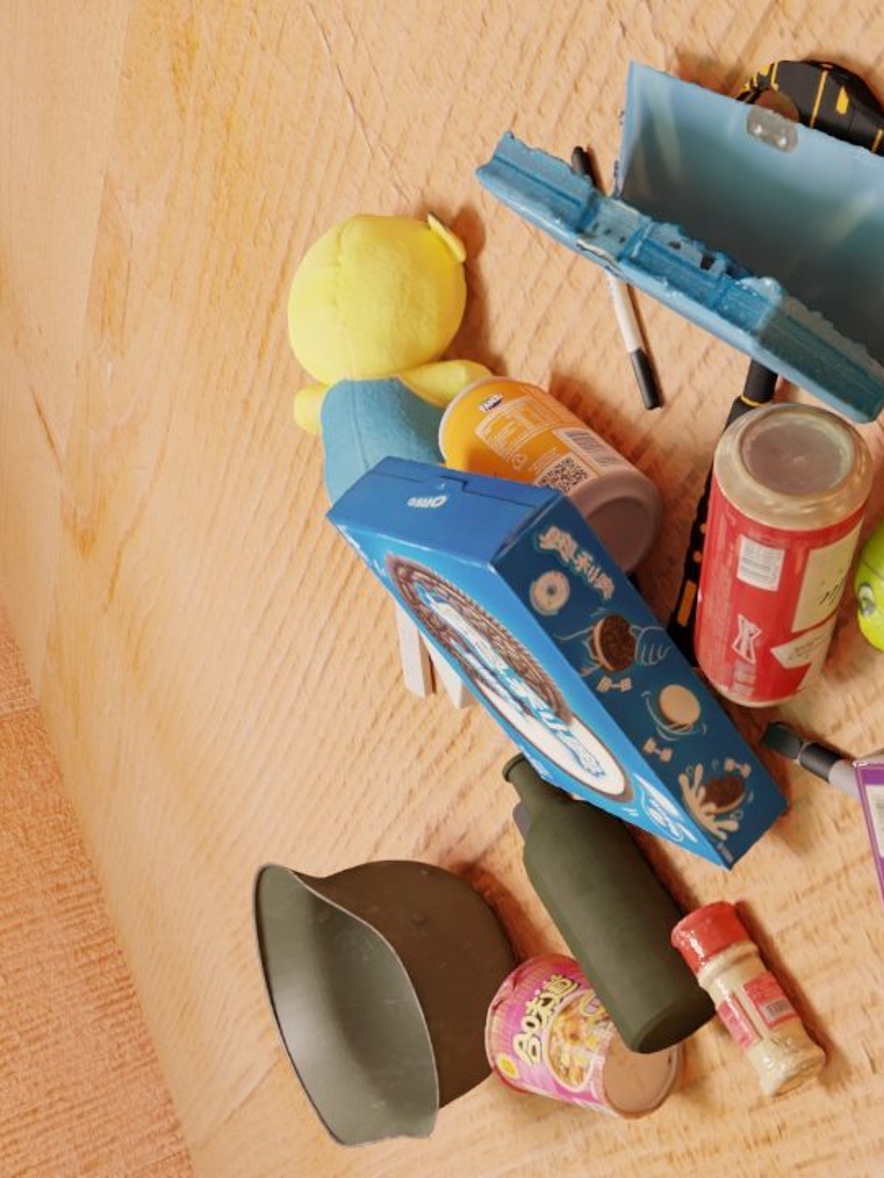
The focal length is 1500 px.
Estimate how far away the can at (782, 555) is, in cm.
68.9
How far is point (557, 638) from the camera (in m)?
0.799
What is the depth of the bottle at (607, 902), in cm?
94.9
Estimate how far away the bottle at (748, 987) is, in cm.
85.4
